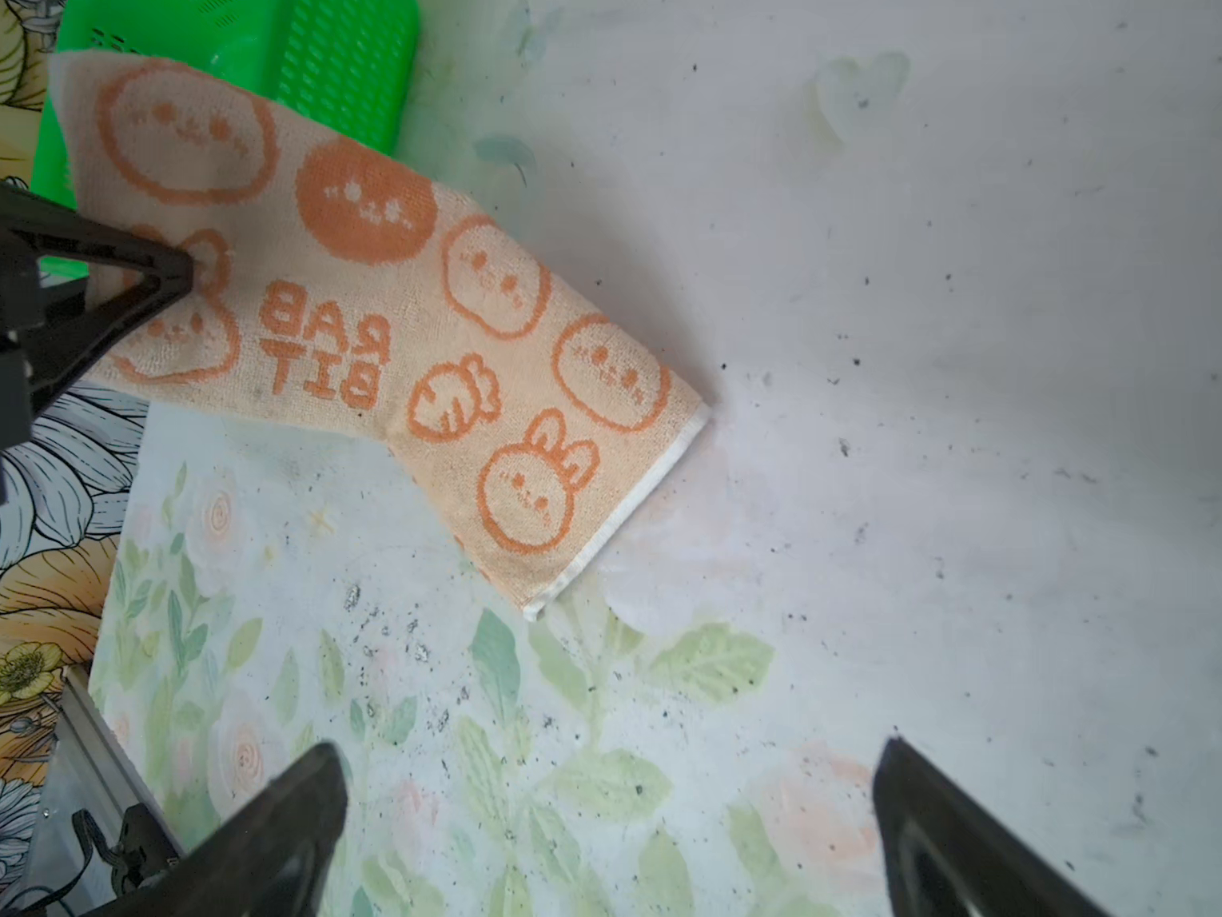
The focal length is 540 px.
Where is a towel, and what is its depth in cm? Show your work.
Location: (369, 315)
Endpoints: (280, 421), (415, 173)
Size in the image = √((415 - 280)² + (421 - 173)²) = 282 px
Physical size ≈ 12.3 cm
Distance = focal length · physical size / size in the image = 540 · 12.3 / 282 = 23.6 cm
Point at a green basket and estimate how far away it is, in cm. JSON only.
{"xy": [305, 29], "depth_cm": 27.7}
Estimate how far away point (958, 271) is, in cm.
18.8
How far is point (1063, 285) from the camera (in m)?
0.173
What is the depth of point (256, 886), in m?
0.070
